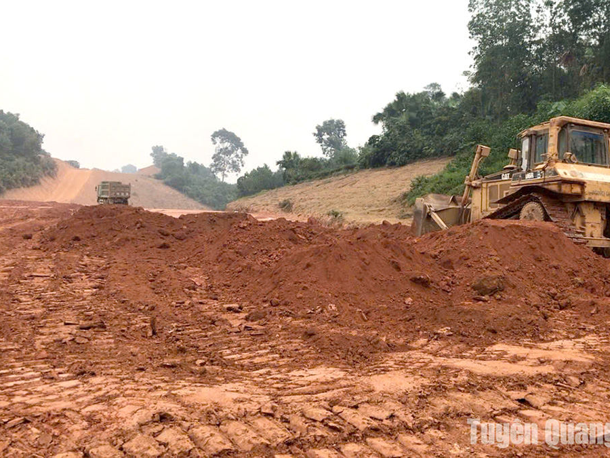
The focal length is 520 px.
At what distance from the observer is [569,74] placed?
26403 millimetres

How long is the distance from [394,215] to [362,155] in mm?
15842

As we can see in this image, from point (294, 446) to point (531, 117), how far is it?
23.2m

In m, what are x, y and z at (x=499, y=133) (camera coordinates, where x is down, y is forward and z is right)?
(-4.47, 23.91, 9.10)

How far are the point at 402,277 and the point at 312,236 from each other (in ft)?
15.5

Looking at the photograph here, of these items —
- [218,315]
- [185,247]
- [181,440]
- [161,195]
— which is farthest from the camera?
[161,195]

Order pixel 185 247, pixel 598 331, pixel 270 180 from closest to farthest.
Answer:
1. pixel 598 331
2. pixel 185 247
3. pixel 270 180

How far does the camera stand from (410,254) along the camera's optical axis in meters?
7.02

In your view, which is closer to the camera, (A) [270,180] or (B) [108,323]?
(B) [108,323]

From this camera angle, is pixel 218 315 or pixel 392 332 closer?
pixel 392 332

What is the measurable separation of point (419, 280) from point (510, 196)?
4306mm

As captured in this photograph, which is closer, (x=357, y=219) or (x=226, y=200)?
(x=357, y=219)

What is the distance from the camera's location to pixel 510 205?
9440 mm

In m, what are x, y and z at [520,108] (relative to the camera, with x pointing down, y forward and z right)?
(-6.55, 27.68, 11.73)

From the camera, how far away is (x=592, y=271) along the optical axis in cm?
674

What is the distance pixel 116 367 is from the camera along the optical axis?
408cm

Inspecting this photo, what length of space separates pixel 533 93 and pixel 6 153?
4562 centimetres

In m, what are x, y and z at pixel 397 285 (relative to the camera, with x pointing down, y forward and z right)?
(0.68, 6.20, 1.11)

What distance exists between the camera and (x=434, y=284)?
6326mm

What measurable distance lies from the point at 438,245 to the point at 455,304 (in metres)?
2.26

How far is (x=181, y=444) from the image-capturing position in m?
2.78

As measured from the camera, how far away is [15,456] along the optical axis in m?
2.70

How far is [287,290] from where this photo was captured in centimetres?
634
